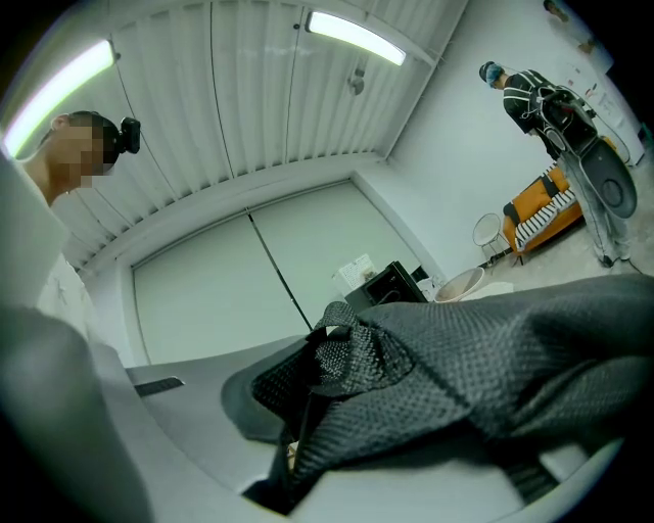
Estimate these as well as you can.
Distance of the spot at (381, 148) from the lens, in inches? about 100.5 inches
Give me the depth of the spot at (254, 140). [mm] about 1387 millimeters
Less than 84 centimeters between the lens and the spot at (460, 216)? no
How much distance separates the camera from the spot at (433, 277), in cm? about 169.6 centimeters
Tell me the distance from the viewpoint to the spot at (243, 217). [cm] about 178.2 centimeters
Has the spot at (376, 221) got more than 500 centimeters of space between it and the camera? no
